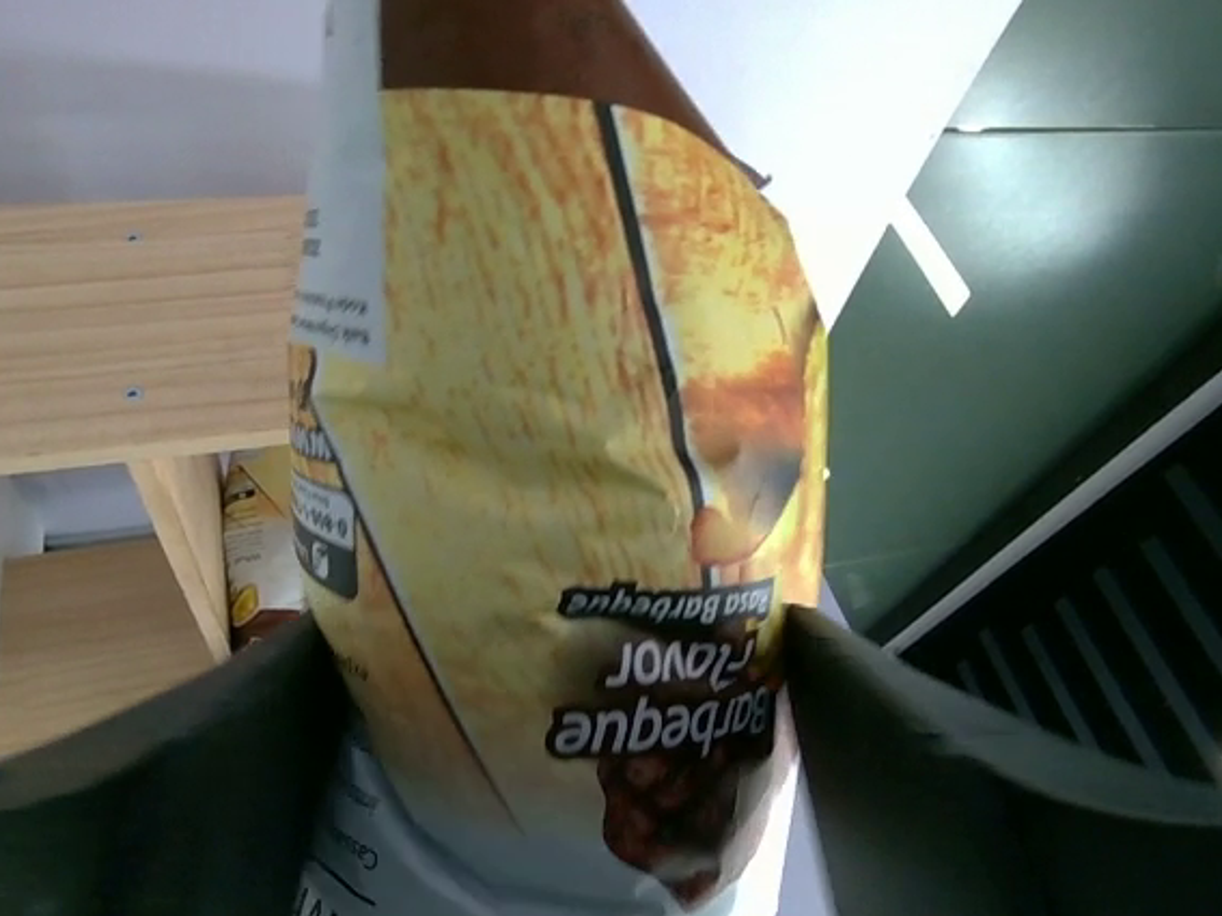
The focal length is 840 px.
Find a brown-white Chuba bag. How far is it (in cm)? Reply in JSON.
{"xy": [559, 345], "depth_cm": 10.2}
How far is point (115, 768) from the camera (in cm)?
7.8
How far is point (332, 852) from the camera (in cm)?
12.5
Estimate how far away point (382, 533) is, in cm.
11.1
